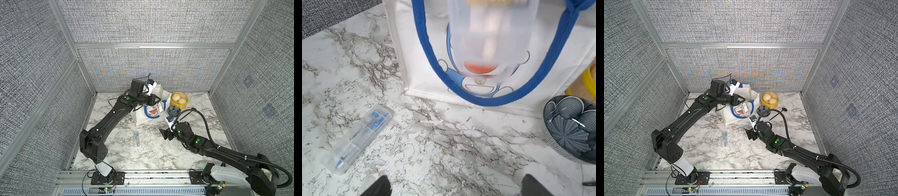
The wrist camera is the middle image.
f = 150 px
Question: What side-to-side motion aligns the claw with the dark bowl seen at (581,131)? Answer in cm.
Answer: 23 centimeters right.

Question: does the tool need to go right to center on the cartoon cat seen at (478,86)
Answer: Yes.

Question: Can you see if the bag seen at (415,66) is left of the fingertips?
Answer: Yes.

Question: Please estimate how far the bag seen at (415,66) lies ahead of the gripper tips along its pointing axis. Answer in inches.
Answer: 9 inches.

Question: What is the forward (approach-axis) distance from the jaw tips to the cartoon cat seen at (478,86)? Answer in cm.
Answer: 19 centimeters.

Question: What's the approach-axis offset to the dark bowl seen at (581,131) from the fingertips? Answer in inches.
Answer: 6 inches.

